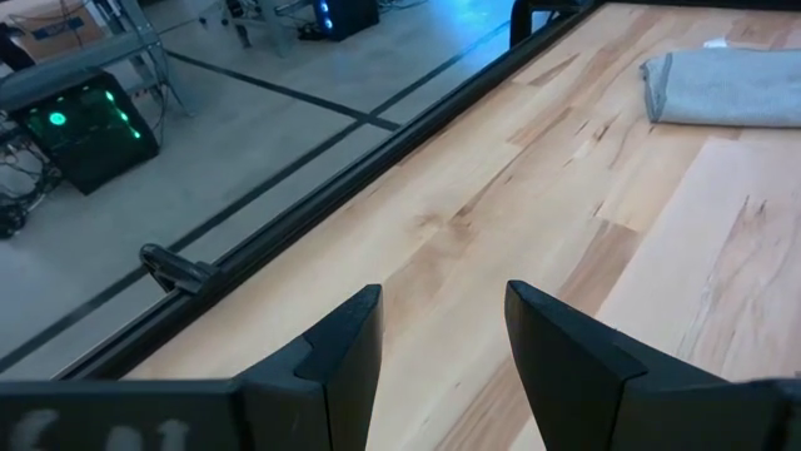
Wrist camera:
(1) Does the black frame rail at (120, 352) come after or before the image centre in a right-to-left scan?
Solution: after
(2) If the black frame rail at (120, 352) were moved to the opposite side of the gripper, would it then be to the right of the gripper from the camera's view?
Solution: yes
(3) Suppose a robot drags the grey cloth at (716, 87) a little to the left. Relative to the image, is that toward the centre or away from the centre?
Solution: toward the centre
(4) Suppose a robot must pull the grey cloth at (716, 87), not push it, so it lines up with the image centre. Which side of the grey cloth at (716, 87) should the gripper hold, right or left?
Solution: left
